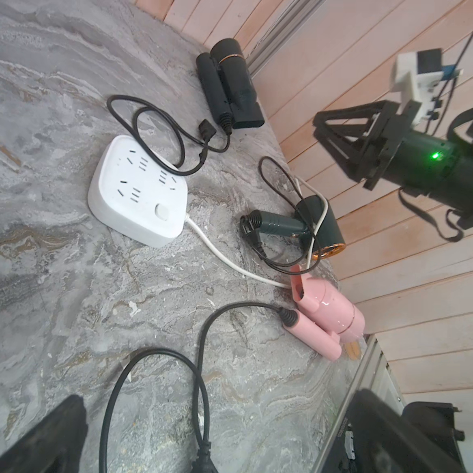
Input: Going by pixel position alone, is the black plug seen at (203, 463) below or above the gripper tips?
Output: Below
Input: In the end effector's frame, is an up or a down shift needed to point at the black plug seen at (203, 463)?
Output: down
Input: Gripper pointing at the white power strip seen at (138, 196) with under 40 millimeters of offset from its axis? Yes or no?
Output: No
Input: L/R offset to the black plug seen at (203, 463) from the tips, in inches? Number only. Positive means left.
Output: +0.5
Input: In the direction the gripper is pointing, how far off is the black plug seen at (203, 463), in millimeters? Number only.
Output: 66
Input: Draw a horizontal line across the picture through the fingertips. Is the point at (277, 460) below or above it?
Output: Below
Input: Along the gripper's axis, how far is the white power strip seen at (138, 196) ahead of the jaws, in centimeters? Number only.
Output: 19.8
